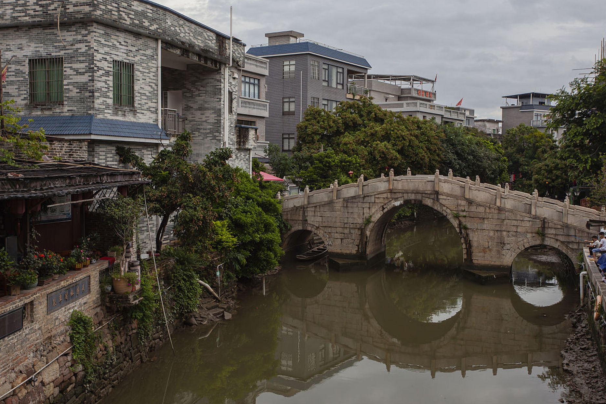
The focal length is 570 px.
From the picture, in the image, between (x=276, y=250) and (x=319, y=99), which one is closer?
(x=276, y=250)

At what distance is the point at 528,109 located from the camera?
60.2 meters

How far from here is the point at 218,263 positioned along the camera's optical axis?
18.3m

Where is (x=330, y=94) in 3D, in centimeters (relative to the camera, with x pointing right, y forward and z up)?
(186, 3827, 720)

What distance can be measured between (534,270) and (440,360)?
454 inches

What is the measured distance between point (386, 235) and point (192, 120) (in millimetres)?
15886

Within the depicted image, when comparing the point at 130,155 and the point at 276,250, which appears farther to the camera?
the point at 276,250

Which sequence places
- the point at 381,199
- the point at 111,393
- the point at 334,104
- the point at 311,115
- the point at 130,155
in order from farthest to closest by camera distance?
the point at 334,104 > the point at 311,115 > the point at 381,199 > the point at 130,155 > the point at 111,393

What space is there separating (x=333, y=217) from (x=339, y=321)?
270 inches

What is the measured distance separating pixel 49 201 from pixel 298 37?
29750 mm

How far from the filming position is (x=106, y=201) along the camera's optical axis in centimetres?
1236

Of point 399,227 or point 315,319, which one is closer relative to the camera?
point 315,319

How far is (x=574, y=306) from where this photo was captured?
19648mm

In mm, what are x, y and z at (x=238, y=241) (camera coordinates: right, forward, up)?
(-2109, 18710, -1307)

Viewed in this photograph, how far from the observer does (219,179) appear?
15.7m

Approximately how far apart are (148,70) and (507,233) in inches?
570

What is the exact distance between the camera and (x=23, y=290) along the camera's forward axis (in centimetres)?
970

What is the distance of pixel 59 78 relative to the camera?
15477 mm

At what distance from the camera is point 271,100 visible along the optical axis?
3656 centimetres

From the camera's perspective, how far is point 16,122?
38.5 ft

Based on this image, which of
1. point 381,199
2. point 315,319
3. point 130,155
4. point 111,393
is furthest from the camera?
point 381,199

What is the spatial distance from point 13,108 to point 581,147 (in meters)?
22.9

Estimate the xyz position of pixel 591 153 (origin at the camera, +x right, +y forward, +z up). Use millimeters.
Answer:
(12690, 25149, 2133)
